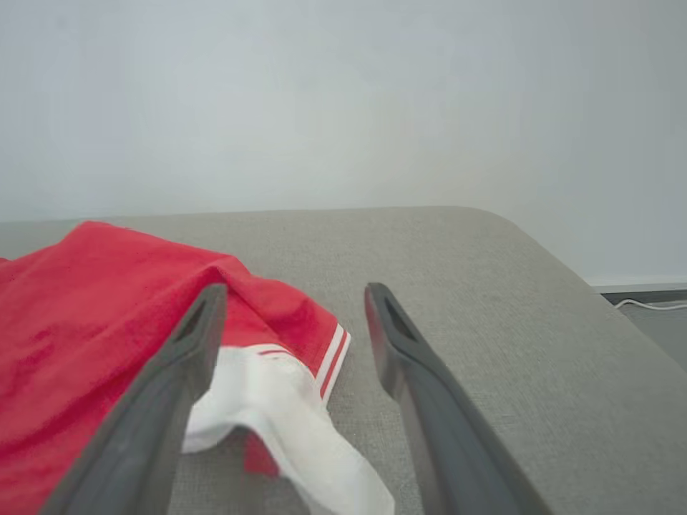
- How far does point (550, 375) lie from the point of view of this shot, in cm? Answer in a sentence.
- Looking through the camera, point (550, 375) is about 27.0 centimeters away.
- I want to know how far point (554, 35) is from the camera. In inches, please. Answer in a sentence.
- Point (554, 35) sits 22.0 inches from the camera.
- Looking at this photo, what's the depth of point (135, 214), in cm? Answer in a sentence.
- Point (135, 214) sits 61.0 centimeters from the camera.
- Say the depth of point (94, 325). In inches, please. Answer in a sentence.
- In this image, the depth of point (94, 325) is roughly 8.8 inches.
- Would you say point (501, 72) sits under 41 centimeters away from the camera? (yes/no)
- no
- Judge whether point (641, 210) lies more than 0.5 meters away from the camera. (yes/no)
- yes
